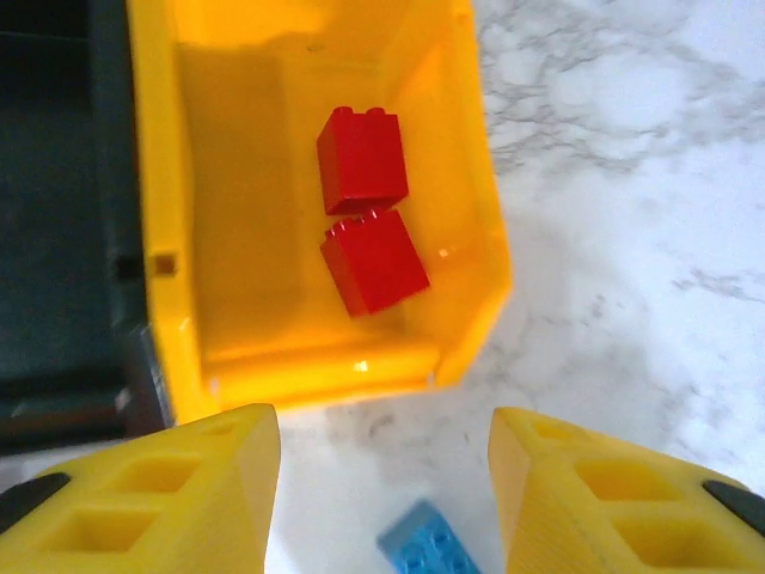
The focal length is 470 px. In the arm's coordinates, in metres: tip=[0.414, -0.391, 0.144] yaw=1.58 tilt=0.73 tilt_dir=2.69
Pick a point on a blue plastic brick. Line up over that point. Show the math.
Blue plastic brick: pixel (421, 544)
Going straight down, the gripper lands at: (299, 389)
Gap right in the image ≈ 0.060 m
Gap up in the image ≈ -0.073 m
Image right, in the arm's axes = (cos(yaw), sin(yaw)) = (cos(1.58), sin(1.58)) = (-0.009, 1.000)
Image up, in the arm's axes = (-sin(yaw), cos(yaw)) = (-1.000, -0.009)
Move = gap right × image right + gap up × image up = 0.060 × (-0.009, 1.000) + (-0.073) × (-1.000, -0.009) = (0.072, 0.061) m
Target = tip + move = (0.414, -0.391) + (0.072, 0.061) = (0.486, -0.330) m
Length of the move = √(0.072² + 0.061²) = 0.094 m
Lined up before the move (within 0.02 m)? 0.094 ≥ 0.02, so no
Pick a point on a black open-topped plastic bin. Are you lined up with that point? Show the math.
Black open-topped plastic bin: pixel (65, 146)
Going straight down, the gripper lands at: (299, 389)
Gap right in the image ≈ -0.095 m
Gap up in the image ≈ 0.099 m
Image right, in the arm's axes = (cos(yaw), sin(yaw)) = (cos(1.58), sin(1.58)) = (-0.009, 1.000)
Image up, in the arm's axes = (-sin(yaw), cos(yaw)) = (-1.000, -0.009)
Move = gap right × image right + gap up × image up = -0.095 × (-0.009, 1.000) + 0.099 × (-1.000, -0.009) = (-0.098, -0.096) m
Target = tip + move = (0.414, -0.391) + (-0.098, -0.096) = (0.316, -0.487) m
Length of the move = √((-0.098)² + (-0.096)²) = 0.137 m
Lined up (within 0.02 m)? 0.137 ≥ 0.02, so no
